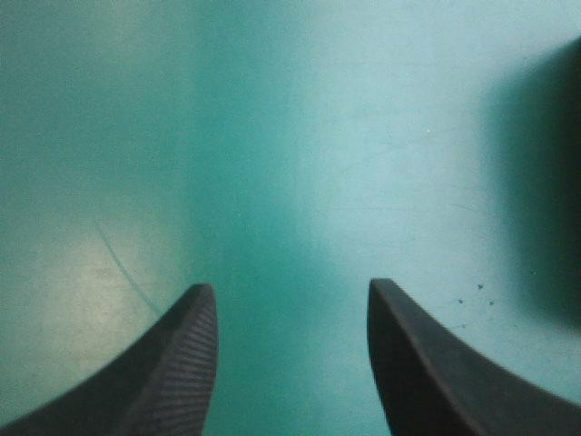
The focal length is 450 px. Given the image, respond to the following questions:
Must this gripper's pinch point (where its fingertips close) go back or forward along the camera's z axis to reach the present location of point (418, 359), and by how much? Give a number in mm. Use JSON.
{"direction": "back", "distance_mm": 41}

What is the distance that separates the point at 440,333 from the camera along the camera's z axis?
8.7cm

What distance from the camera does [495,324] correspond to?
0.245m

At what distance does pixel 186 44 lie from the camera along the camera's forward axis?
10.30 inches

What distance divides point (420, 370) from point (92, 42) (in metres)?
0.258

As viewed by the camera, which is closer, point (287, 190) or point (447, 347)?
point (447, 347)

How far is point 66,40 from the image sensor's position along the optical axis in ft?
0.862

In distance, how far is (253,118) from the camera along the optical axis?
10.12 inches

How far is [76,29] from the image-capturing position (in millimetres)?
263

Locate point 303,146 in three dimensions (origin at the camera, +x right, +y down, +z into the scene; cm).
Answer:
(1.0, -2.8, 25.5)

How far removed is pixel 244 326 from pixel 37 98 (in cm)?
17.5

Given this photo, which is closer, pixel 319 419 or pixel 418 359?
pixel 418 359

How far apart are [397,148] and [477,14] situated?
0.091m

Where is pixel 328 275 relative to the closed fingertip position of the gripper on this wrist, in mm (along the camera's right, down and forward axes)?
(21, 13, 128)

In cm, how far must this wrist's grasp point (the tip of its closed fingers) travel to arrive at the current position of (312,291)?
13.0

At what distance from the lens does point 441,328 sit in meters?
0.090

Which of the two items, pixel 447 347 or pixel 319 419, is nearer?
pixel 447 347

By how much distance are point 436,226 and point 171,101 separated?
0.544ft

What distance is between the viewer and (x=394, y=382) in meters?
0.096

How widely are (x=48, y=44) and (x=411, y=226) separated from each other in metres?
0.233

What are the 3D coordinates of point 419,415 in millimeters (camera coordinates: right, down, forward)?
(23, 39, 80)

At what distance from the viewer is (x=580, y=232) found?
249 millimetres

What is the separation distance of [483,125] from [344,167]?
82mm

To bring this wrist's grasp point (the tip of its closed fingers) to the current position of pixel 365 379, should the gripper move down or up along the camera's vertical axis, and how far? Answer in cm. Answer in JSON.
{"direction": "down", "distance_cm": 6.7}

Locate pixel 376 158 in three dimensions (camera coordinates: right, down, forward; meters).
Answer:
(0.051, -0.021, 0.254)
